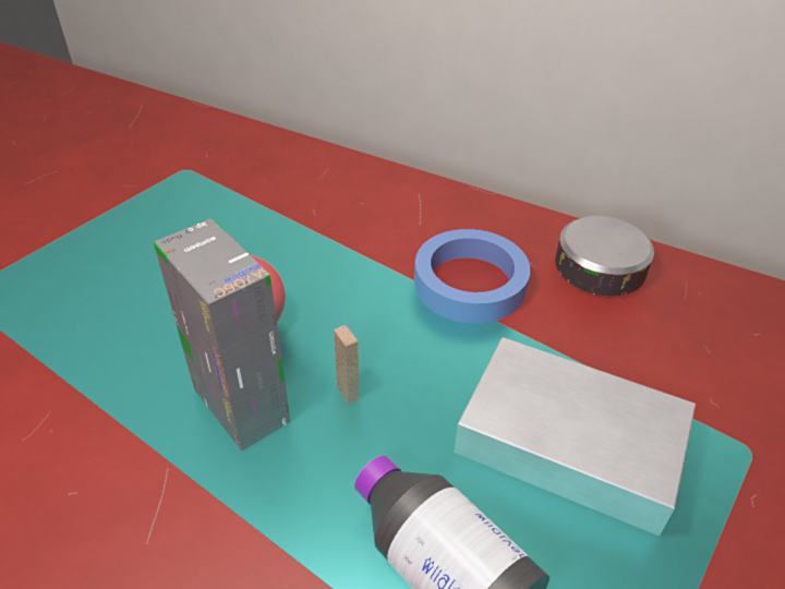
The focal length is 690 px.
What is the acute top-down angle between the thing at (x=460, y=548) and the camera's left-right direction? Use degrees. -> 48°
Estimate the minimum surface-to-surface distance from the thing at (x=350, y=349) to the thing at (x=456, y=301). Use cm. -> 11 cm
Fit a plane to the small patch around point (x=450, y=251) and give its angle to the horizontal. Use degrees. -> 90°
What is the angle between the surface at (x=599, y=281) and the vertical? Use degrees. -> 0°
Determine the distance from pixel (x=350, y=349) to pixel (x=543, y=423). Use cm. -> 14 cm
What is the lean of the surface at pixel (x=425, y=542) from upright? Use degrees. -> 56°
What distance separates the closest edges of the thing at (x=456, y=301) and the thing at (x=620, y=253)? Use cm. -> 3 cm
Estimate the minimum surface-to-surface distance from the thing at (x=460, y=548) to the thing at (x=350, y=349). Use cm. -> 8 cm
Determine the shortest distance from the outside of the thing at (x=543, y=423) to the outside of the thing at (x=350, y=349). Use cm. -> 8 cm
